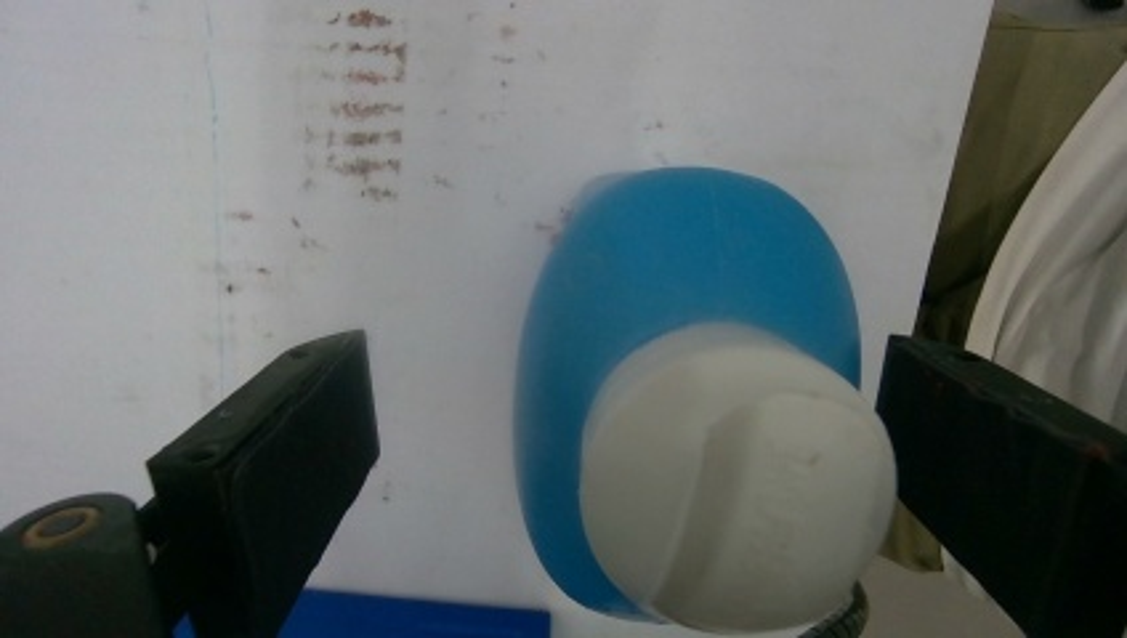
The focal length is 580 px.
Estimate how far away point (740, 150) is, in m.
0.228
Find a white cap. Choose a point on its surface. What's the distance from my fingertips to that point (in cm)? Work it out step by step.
Where the fingertips would meet: pixel (613, 359), depth: about 11.4 cm
White cap: pixel (737, 485), depth: about 5.3 cm
Forward = object depth - fingertip depth = 5.3 - 11.4 = -6.1 cm
Right of the fingertips: about 0.6 cm
Down from the fingertips: about 0.8 cm
Total distance = sqrt(forward^2 + right^2 + down^2) = sqrt((-6.1)^2 + 0.6^2 + 0.8^2) = 6.2 cm
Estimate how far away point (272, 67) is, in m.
0.223
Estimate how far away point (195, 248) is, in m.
0.238
